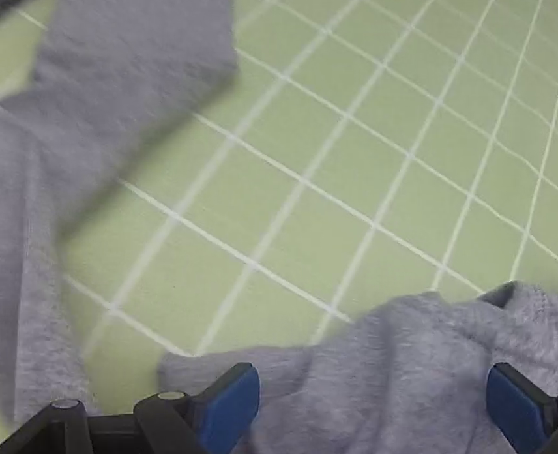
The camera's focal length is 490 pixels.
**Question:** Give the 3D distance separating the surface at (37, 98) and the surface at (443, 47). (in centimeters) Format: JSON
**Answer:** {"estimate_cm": 23.3}

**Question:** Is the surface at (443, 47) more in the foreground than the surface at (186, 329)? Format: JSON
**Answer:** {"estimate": false}

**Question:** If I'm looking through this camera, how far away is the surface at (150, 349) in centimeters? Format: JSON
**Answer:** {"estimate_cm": 17.8}

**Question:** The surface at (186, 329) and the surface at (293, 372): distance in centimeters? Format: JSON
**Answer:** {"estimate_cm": 5.0}

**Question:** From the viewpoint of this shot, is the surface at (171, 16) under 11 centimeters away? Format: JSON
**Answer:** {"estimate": false}

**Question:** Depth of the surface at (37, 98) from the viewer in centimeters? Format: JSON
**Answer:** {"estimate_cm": 19.0}

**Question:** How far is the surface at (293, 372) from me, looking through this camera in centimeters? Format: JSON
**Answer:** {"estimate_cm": 15.6}

